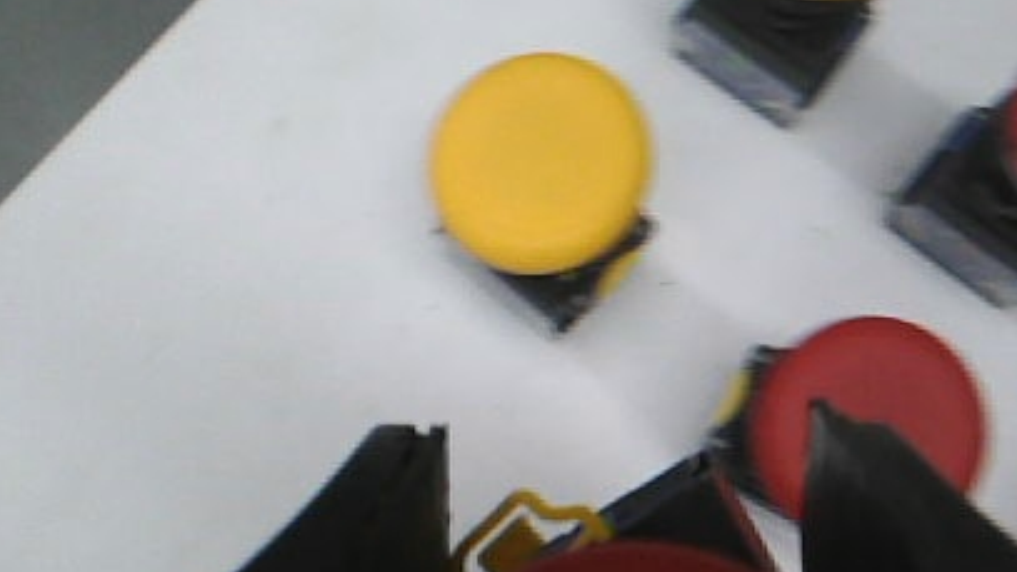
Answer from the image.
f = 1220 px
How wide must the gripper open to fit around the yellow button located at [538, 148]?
3.7 centimeters
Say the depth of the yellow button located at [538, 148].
20.4 centimeters
